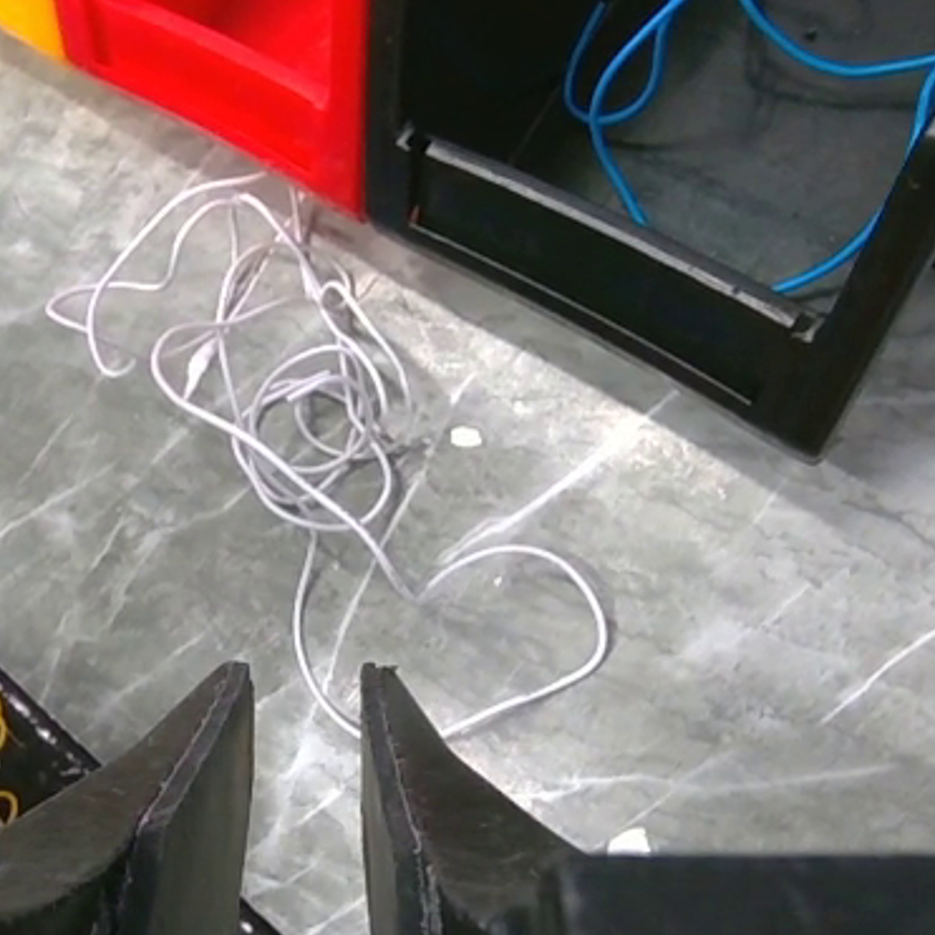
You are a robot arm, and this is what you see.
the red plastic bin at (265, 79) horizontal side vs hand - Left
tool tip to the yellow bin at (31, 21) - 24.8 cm
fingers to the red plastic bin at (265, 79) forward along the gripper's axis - 16.2 cm
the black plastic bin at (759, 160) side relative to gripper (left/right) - Right
